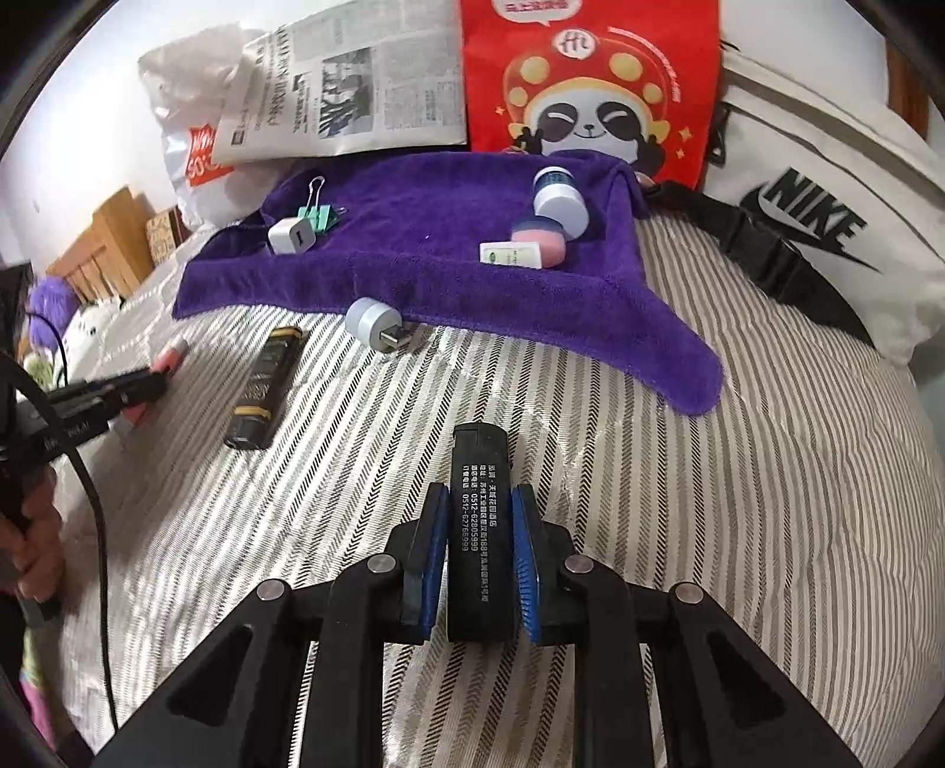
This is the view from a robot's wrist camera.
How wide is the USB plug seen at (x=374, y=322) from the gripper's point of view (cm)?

2.2

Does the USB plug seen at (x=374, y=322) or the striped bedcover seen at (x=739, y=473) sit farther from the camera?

USB plug

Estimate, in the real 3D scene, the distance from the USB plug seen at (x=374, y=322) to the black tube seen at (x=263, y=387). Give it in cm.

6.6

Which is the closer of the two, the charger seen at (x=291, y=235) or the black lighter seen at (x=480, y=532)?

black lighter

